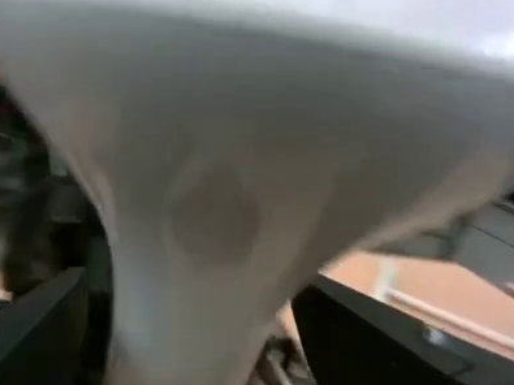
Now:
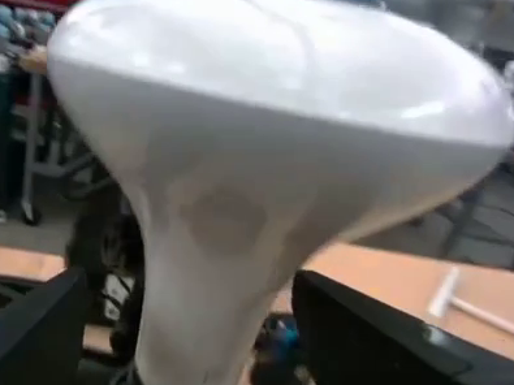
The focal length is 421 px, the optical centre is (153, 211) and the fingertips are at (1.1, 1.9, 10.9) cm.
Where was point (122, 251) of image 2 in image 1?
[55, 264]
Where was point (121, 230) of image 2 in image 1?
[53, 240]
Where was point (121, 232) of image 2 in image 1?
[53, 242]
